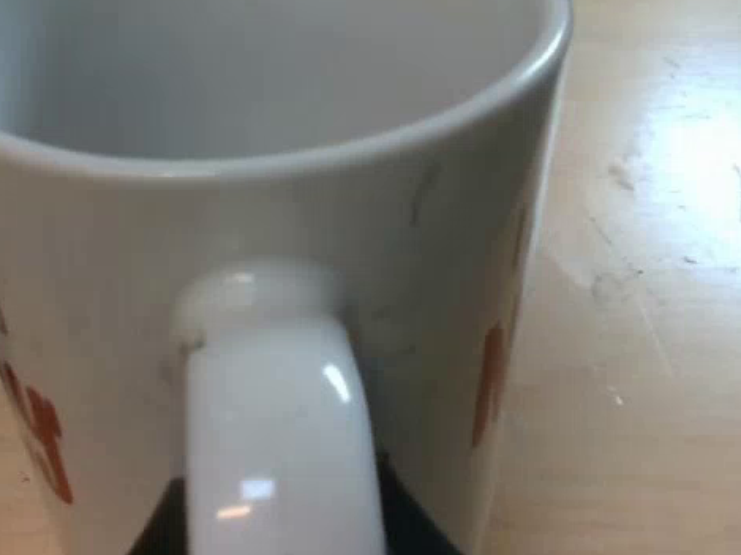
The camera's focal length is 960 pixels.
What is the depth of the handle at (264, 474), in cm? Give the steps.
True size ≈ 1.6 cm
Endpoints: (185, 478), (376, 470)
Size in pixels = √((376 − 185)² + (478 − 470)²) = 191 px
Distance = focal length × true size / size in pixels = 960 × 1.6 / 191 = 8.0 cm
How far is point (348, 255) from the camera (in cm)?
10.0
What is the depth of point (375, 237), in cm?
10.0
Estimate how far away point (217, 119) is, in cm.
16.5
